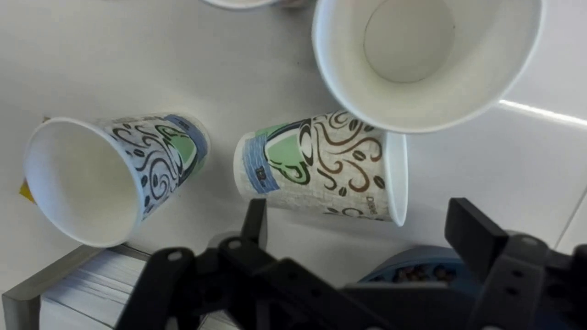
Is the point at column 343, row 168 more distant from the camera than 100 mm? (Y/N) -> Y.
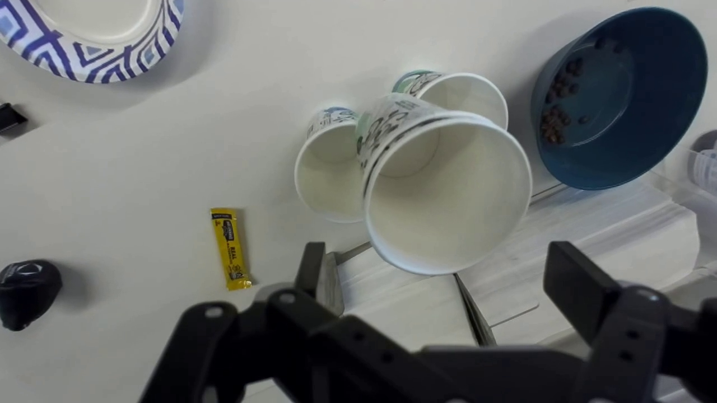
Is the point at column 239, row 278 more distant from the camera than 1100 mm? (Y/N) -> N.
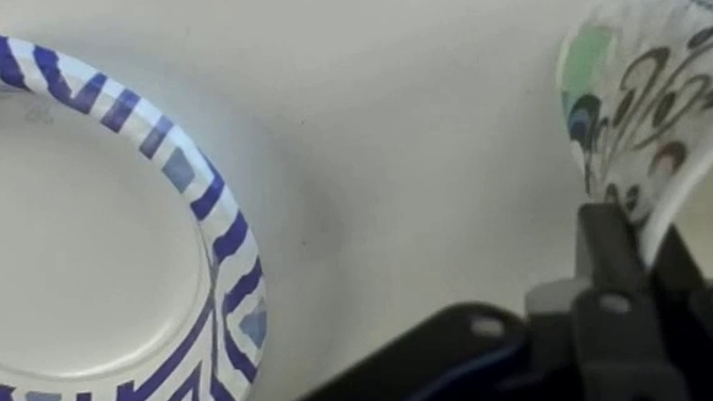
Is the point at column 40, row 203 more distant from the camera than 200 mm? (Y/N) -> Y.
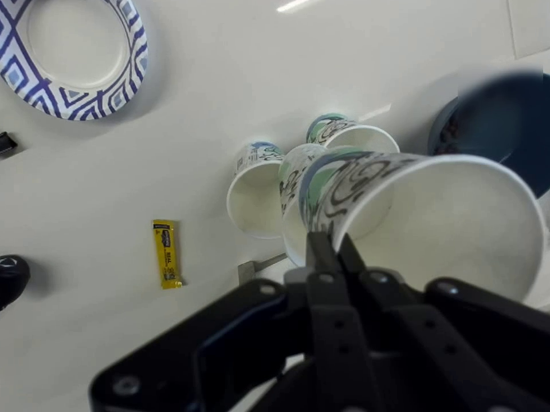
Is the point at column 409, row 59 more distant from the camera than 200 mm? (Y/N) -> Y.
